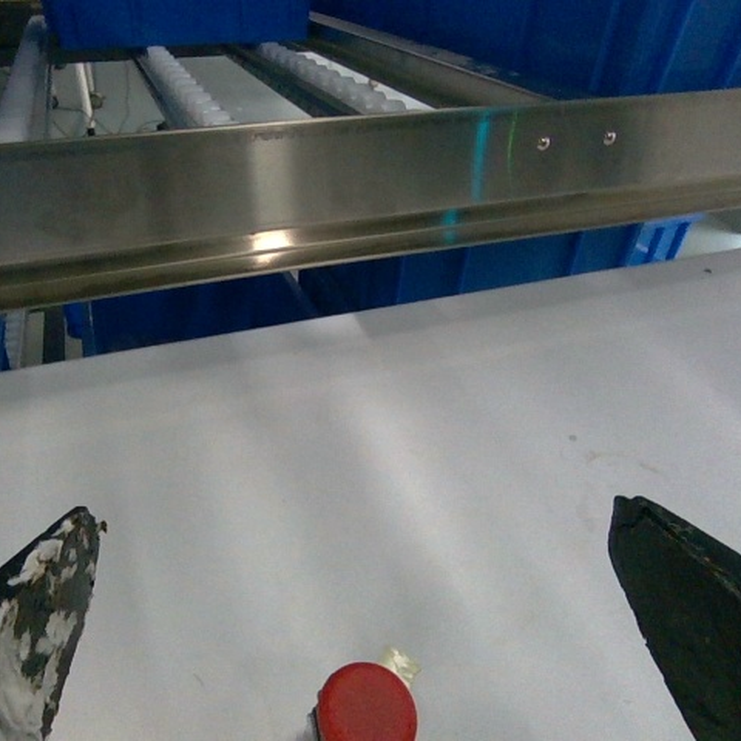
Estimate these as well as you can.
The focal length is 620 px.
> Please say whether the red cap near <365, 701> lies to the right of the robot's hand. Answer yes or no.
yes
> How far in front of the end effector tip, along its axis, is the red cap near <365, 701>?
about 63 millimeters
